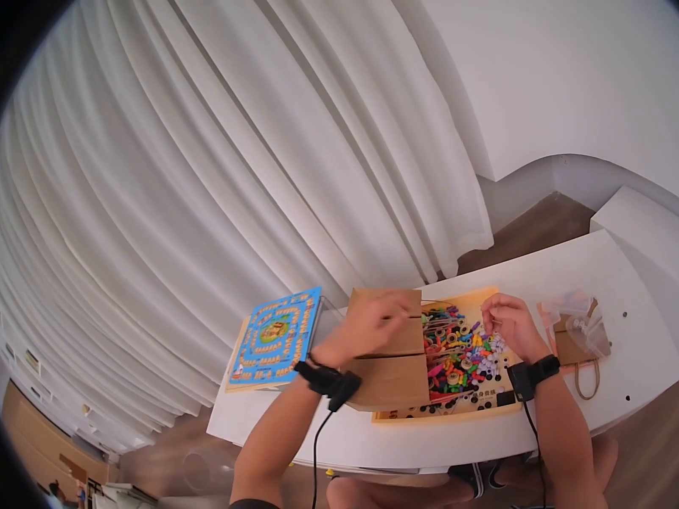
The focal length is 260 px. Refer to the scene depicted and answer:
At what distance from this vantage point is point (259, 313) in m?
0.802

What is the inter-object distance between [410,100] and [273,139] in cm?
49.7

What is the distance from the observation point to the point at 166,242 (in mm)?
961

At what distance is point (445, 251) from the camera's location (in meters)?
1.107

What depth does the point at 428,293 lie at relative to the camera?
0.635 m

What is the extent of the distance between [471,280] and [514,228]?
1.302 m

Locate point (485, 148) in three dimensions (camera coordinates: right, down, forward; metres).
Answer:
(0.667, -0.514, 1.018)

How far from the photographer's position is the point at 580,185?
43.96 inches

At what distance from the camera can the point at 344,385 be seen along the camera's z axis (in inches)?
14.20

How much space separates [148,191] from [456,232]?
133.2 cm

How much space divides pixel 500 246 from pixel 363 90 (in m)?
1.448

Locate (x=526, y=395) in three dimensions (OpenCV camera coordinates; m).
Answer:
(0.299, 0.229, 0.297)

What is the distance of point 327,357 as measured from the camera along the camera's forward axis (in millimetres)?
354

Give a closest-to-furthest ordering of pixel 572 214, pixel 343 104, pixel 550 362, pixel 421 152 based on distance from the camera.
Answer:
1. pixel 550 362
2. pixel 343 104
3. pixel 421 152
4. pixel 572 214

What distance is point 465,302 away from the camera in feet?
1.843

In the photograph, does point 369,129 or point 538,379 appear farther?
point 369,129

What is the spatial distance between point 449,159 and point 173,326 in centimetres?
150.5

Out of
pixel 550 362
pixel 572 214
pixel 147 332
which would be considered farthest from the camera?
pixel 572 214

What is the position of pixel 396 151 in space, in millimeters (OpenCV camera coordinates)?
(198, -377, 879)

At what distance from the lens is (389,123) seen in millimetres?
832

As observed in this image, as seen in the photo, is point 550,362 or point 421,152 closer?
point 550,362

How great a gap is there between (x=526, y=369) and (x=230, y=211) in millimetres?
985

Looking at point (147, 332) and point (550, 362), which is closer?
point (550, 362)
